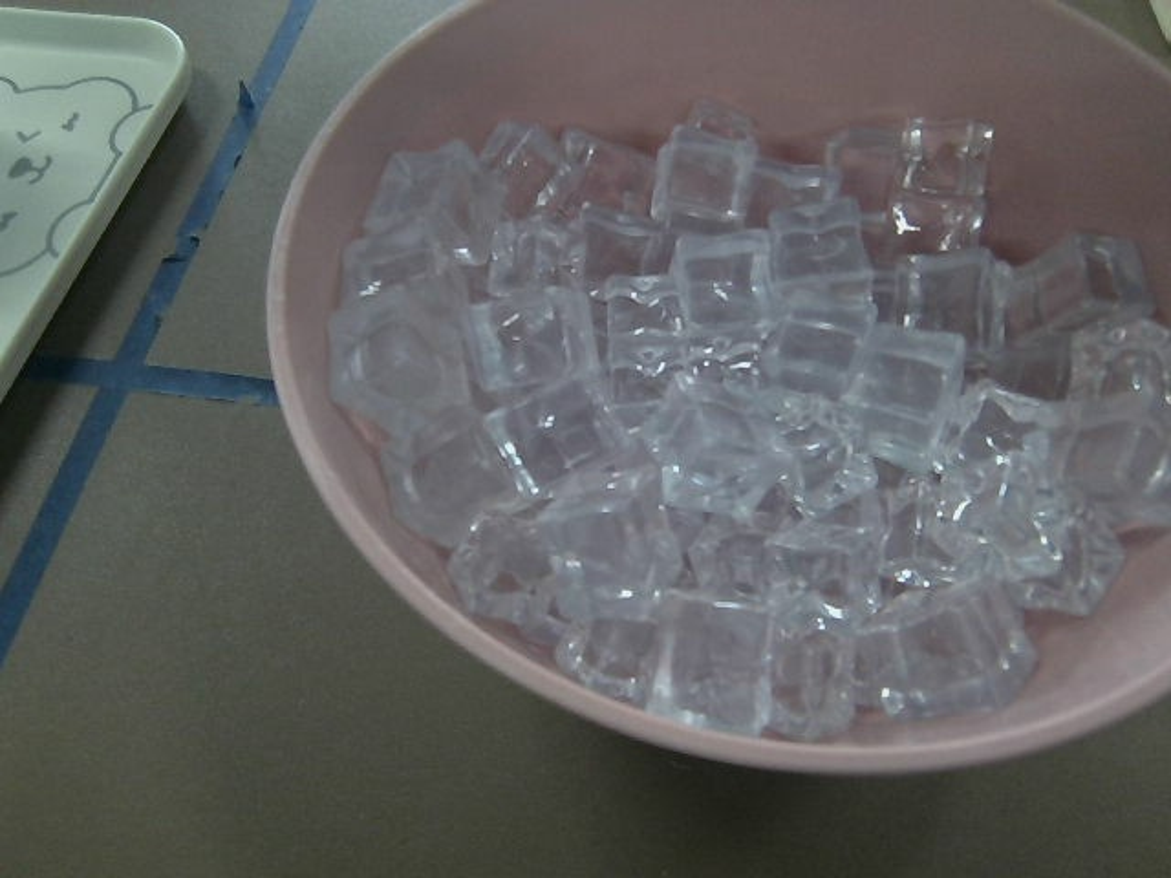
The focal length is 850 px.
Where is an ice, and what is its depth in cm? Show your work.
Location: (714, 672)
Opposite edges: (659, 655), (769, 673)
Size in the image = √((769 - 659)² + (673 - 655)²) = 111 px
True size ≈ 2.1 cm
Depth = focal length × true size / size in the image = 850 × 2.1 / 111 = 16.1 cm
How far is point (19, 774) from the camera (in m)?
0.214
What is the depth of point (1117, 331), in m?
0.190
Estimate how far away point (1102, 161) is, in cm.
20.2
